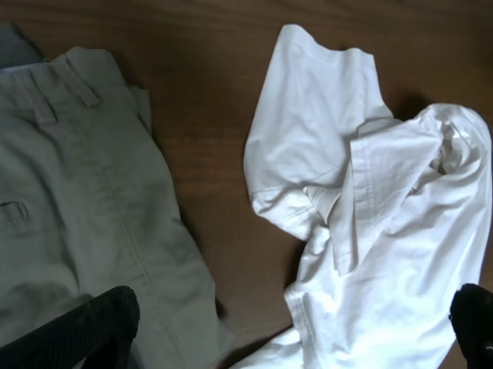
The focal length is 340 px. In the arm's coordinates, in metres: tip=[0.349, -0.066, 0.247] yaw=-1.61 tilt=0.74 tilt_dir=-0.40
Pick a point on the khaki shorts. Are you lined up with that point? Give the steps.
Khaki shorts: at (75, 231)
Where the gripper would land if lowered straight down: (214, 272)
Offset right in the image ≈ -0.107 m
Offset up in the image ≈ 0.030 m
Image right, in the arm's axes = (cos(yaw), sin(yaw)) = (cos(-1.61), sin(-1.61)) = (-0.039, -0.999)
Image up, in the arm's axes = (-sin(yaw), cos(yaw)) = (0.999, -0.039)
Move = offset right × image right + offset up × image up = -0.107 × (-0.039, -0.999) + 0.030 × (0.999, -0.039) = (0.034, 0.106) m
Target = tip + move = (0.349, -0.066) + (0.034, 0.106) = (0.383, 0.040) m
Length of the move = √(0.034² + 0.106²) = 0.111 m
Lined up (within 0.02 m)? 0.111 ≥ 0.02, so no
